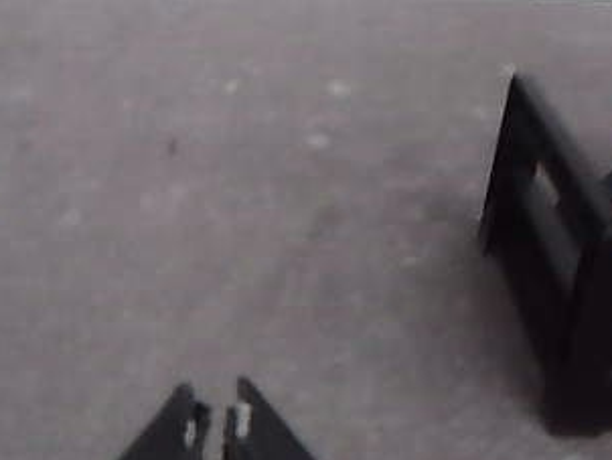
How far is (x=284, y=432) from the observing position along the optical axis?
0.112m

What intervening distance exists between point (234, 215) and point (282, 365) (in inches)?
4.10

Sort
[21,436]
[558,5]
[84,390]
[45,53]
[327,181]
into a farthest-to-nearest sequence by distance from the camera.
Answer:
[558,5], [45,53], [327,181], [84,390], [21,436]

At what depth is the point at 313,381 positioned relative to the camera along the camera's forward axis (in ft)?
1.070

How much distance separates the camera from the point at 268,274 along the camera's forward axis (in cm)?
37.9

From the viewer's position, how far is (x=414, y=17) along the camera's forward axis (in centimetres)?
66.7

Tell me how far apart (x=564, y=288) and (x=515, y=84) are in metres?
0.099

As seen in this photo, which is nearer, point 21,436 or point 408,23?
point 21,436

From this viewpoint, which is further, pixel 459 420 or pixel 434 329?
pixel 434 329

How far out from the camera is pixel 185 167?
0.452 meters

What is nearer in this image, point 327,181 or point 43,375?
point 43,375

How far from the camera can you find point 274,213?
1.381ft

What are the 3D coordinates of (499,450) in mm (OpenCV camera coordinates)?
(61, 70, 306)

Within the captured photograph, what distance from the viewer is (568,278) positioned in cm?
31.2

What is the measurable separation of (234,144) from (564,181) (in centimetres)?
20.8

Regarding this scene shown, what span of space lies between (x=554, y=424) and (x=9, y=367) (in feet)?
0.606

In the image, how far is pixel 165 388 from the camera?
0.316 m

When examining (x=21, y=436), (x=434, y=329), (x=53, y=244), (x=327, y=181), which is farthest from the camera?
(x=327, y=181)

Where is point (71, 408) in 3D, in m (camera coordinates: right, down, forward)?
(-0.078, 0.060, 0.304)

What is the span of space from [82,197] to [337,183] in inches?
4.85

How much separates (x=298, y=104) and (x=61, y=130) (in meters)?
0.136

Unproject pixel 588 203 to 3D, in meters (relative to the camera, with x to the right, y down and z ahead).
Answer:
(0.085, -0.008, 0.289)

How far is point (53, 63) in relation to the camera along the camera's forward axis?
55.2 cm
